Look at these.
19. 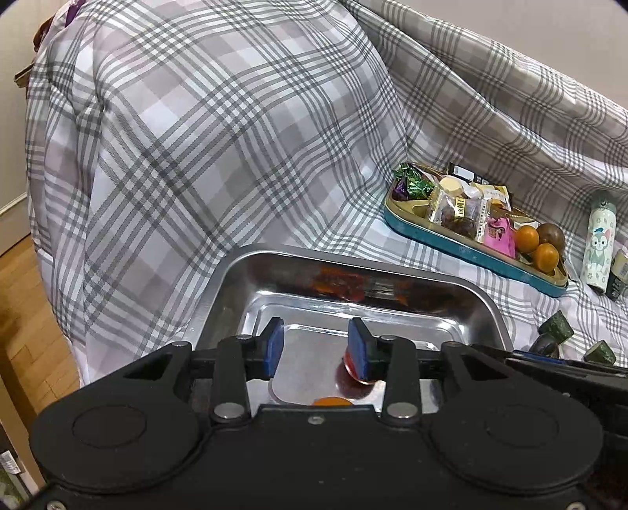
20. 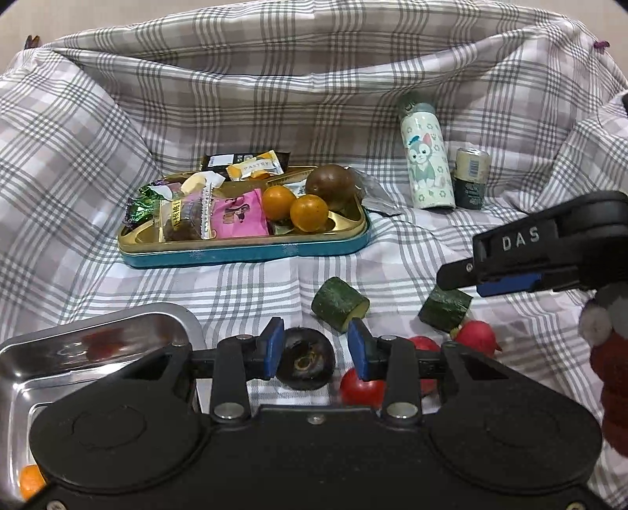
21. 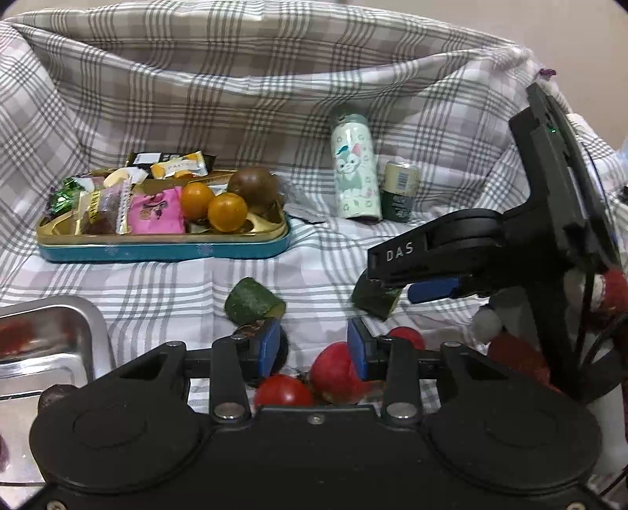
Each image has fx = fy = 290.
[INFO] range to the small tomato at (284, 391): 148 mm.
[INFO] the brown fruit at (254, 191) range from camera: 311 mm.
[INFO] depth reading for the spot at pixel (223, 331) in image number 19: 201 mm.
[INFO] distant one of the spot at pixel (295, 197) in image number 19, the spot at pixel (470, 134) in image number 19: The spot at pixel (470, 134) in image number 19.
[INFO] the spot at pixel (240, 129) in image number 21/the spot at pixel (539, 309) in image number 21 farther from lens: The spot at pixel (240, 129) in image number 21.
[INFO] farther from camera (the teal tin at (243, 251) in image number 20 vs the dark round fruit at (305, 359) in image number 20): The teal tin.
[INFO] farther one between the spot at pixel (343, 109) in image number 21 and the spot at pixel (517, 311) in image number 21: The spot at pixel (343, 109) in image number 21.
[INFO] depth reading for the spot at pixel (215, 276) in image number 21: 251 mm.
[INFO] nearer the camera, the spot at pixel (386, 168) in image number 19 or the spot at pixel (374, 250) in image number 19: The spot at pixel (374, 250) in image number 19.
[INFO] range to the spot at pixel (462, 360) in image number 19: 84 mm.
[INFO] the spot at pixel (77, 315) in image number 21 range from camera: 146 mm.
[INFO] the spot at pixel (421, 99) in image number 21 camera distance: 412 mm.
